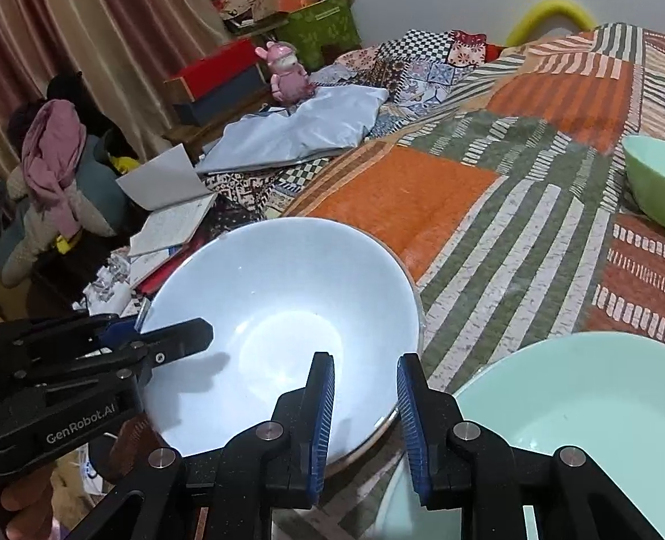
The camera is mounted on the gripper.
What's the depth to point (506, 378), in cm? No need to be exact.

Approx. 14 centimeters

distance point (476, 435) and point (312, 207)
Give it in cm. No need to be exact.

Approx. 25 centimeters

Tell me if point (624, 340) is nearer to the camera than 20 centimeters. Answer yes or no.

Yes

